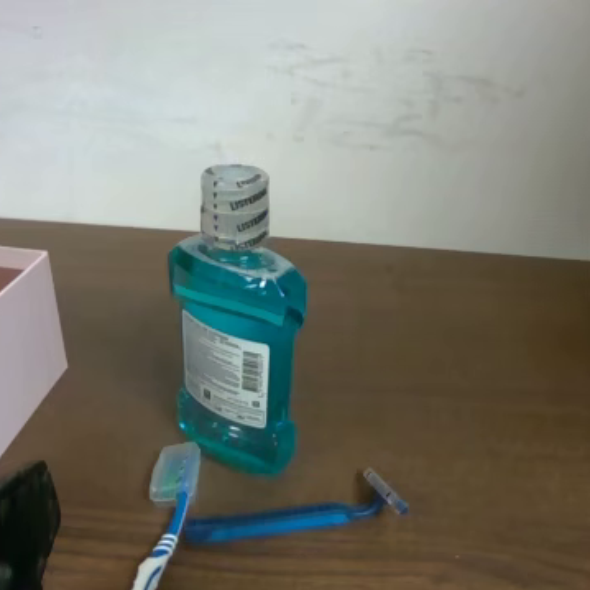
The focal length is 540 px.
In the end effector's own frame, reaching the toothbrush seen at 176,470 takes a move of 8 centimeters to the left, 14 centimeters down and 16 centimeters forward.
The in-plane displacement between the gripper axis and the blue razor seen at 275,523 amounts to 2 centimeters to the left and 15 centimeters down.
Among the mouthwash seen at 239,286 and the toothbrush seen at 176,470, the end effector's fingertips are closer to the mouthwash.
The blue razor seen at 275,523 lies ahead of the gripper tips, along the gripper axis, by 13 centimeters.
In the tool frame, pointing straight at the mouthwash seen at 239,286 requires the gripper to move down.
